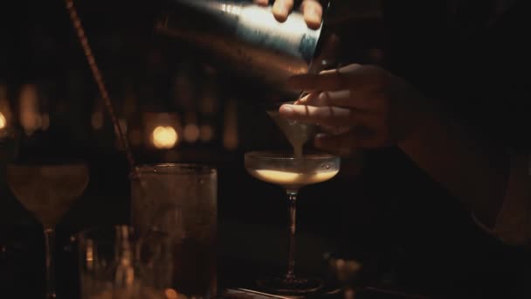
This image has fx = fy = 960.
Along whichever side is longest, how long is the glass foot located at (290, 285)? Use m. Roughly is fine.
0.06 m.
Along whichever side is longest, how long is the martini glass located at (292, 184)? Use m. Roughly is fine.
0.15 m.
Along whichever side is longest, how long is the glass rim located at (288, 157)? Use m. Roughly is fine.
0.10 m.
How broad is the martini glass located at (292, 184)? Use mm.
89 mm.
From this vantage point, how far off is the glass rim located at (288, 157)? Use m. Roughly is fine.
1.03 m.
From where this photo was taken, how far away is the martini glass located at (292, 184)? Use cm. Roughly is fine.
105 cm.
